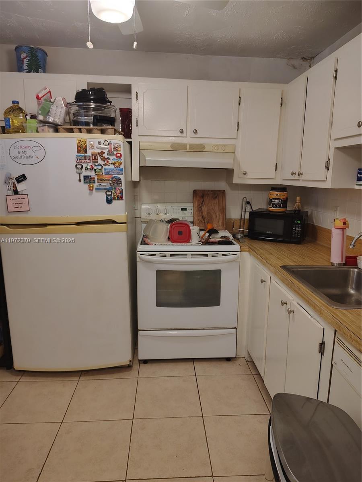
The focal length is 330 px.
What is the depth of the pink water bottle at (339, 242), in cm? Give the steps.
Opposite edges: (340, 218), (336, 265)
Actual size ≈ 29.1 cm
Size in the image = √((340 − 336)² + (265 − 218)²) = 47 px
Depth = focal length × actual size / size in the image = 330 × 29.1 / 47 = 204.3 cm
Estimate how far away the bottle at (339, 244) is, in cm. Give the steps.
Opposite edges: (341, 218), (336, 265)
Actual size ≈ 29.3 cm
Size in the image = √((341 − 336)² + (265 − 218)²) = 47 px
Depth = focal length × actual size / size in the image = 330 × 29.3 / 47 = 205.7 cm
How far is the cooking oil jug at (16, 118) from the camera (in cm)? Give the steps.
Opposite edges: (14, 100), (14, 133)
Actual size ≈ 21.8 cm
Size in the image = 133 − 100 = 33 px
Depth = focal length × actual size / size in the image = 330 × 21.8 / 33 = 218.0 cm
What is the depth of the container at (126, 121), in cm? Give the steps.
Opposite edges: (125, 107), (126, 139)
Actual size ≈ 25.0 cm
Size in the image = √((126 − 125)² + (139 − 107)²) = 32 px
Depth = focal length × actual size / size in the image = 330 × 25.0 / 32 = 257.8 cm
